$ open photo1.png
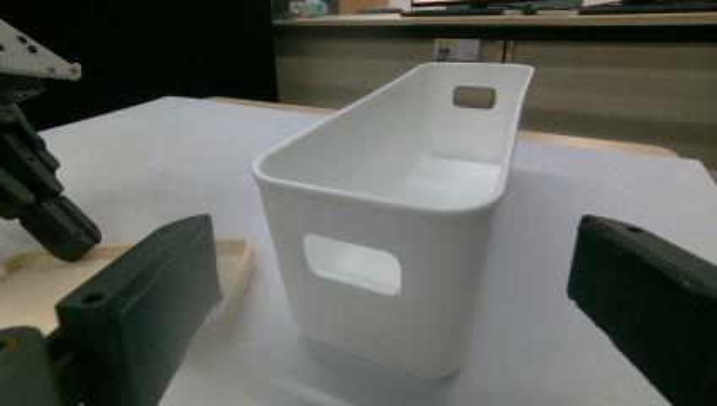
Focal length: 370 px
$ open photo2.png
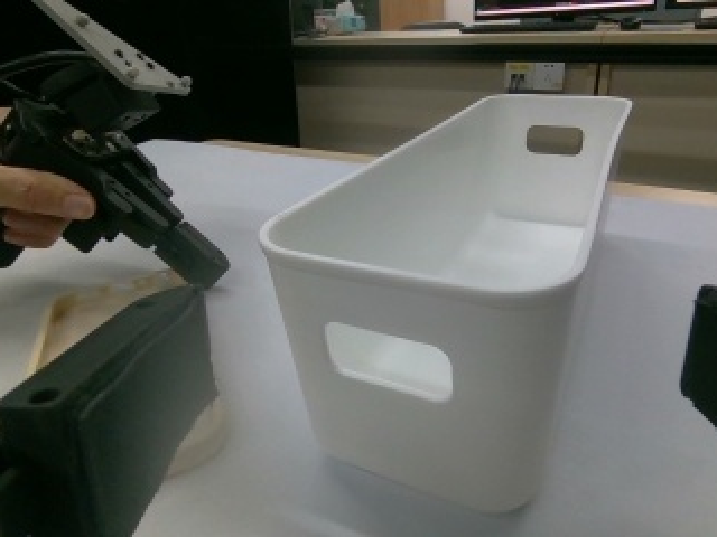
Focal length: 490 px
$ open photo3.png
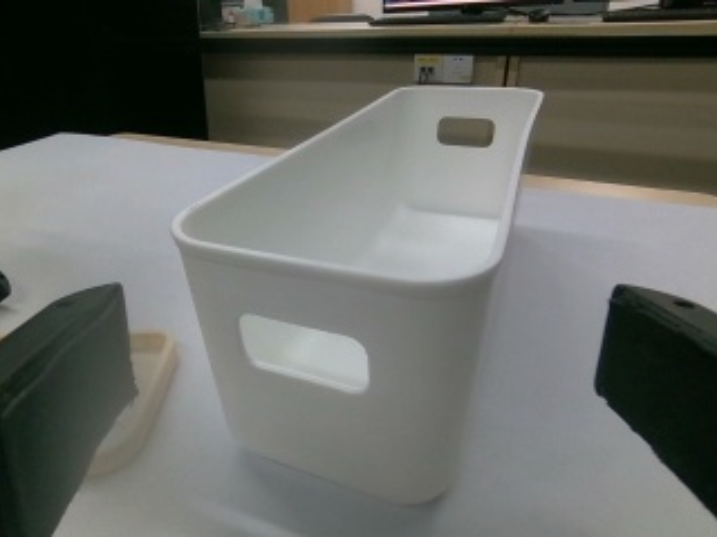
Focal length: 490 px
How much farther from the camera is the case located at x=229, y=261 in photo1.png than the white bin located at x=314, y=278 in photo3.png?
12.4 cm

